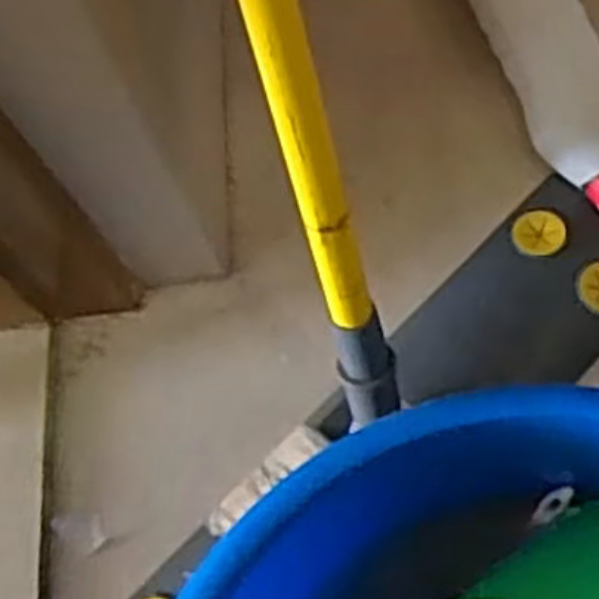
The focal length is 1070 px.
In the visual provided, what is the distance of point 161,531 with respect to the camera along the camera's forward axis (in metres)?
0.59

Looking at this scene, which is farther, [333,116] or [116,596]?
[333,116]

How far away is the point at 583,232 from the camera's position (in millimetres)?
616

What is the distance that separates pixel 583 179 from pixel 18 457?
35.2 centimetres

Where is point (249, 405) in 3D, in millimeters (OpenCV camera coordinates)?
(-27, 60, 617)

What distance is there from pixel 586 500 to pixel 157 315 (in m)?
0.31

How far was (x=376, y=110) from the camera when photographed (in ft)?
2.21

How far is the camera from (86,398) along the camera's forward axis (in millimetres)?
627

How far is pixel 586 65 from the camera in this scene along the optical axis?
620 millimetres

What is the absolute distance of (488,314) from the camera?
59.7 centimetres

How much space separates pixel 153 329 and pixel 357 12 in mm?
244

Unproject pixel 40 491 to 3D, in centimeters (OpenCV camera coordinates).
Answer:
(-13.7, 10.2, 60.4)

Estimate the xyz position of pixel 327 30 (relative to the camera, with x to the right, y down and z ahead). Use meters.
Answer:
(0.018, -0.177, 0.694)

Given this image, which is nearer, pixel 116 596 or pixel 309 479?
pixel 309 479

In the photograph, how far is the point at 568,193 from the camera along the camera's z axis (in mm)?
628

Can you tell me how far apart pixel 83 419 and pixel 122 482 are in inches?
1.70

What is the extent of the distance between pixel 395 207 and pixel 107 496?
9.11 inches

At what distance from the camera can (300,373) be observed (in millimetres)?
619

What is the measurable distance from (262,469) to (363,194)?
175 millimetres

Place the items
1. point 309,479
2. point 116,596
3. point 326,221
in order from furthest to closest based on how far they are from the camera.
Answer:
point 116,596 → point 326,221 → point 309,479

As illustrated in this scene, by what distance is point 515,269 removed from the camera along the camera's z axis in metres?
0.61

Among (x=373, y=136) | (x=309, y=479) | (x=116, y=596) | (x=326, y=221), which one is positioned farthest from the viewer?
(x=373, y=136)

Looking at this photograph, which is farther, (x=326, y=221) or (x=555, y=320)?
(x=555, y=320)
